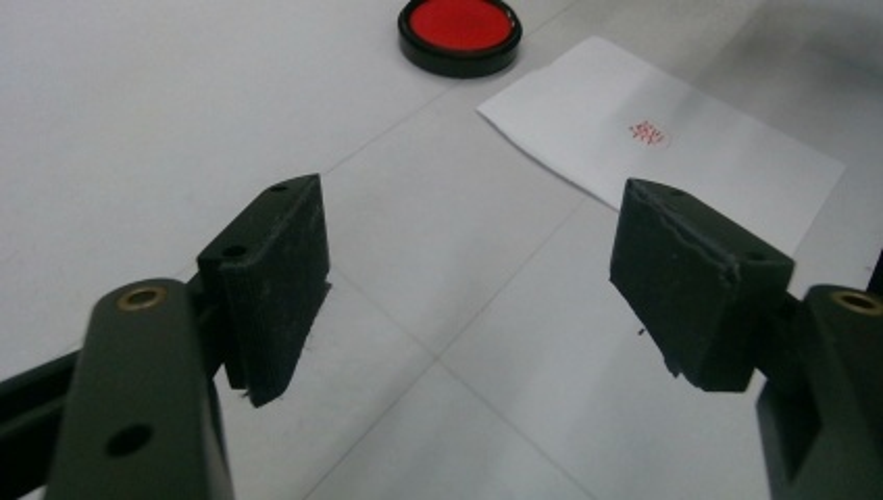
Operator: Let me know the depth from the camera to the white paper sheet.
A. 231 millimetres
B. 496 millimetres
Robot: A
